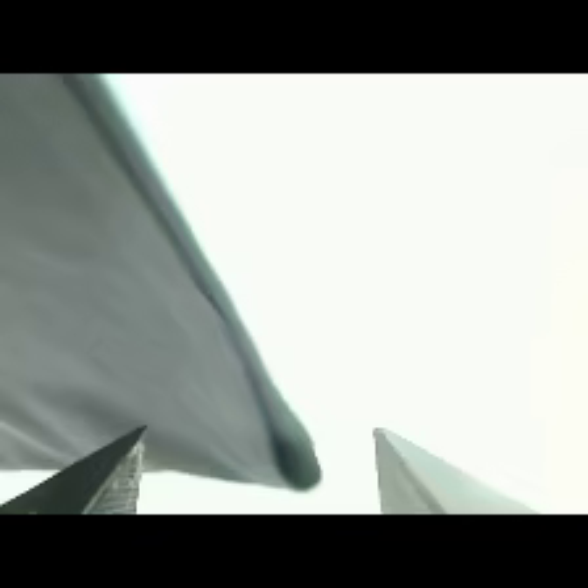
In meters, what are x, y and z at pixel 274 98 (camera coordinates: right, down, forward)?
(0.005, -0.058, 0.154)

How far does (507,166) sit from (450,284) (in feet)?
0.127

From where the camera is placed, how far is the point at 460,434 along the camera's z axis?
0.209 m

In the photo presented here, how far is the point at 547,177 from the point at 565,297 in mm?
35

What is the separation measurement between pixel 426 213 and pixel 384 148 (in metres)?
0.021

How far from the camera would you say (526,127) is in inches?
5.25

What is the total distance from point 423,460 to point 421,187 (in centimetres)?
7.3

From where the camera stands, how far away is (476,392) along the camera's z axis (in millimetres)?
193

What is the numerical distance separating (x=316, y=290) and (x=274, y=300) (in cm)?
1.7

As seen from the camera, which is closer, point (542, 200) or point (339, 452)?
point (542, 200)

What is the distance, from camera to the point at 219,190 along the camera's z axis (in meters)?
0.181

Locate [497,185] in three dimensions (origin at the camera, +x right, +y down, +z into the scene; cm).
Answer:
(5.8, -3.4, 14.5)

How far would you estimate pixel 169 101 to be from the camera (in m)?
0.167

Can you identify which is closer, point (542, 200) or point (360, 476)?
point (542, 200)

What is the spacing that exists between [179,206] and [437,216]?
0.080 metres

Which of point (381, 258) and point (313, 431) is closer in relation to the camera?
point (381, 258)

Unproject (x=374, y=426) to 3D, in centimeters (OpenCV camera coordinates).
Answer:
(4.5, 3.8, 22.6)

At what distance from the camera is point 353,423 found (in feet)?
0.756

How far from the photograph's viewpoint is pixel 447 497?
5.56 inches

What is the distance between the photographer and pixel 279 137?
0.160 m

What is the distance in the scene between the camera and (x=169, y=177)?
0.185 meters
